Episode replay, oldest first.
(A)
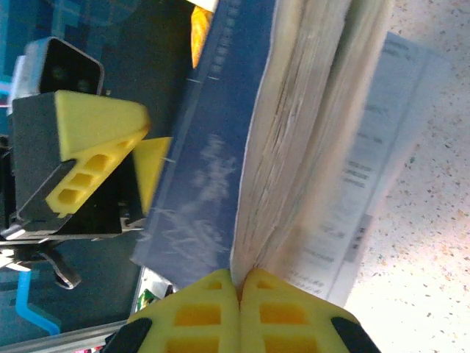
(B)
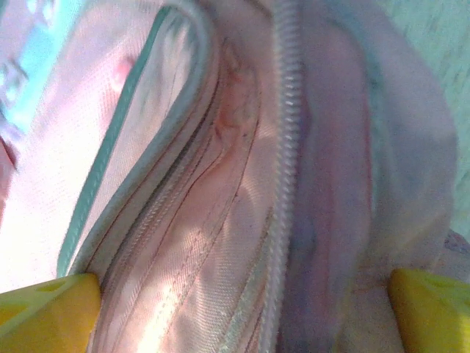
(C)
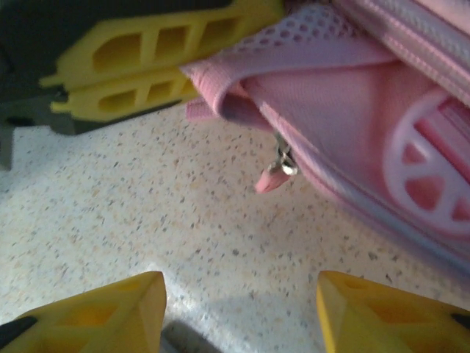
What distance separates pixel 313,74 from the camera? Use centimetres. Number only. 7.3
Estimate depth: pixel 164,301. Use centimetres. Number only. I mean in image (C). 9.5
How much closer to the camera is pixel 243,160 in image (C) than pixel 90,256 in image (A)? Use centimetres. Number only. 44.2
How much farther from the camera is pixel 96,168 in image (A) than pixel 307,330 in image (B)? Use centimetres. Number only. 5.9
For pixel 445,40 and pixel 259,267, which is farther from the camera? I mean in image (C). pixel 259,267
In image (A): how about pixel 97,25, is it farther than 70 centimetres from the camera no
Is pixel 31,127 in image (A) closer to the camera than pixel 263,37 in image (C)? no
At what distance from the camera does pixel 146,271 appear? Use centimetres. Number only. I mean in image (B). 9.4
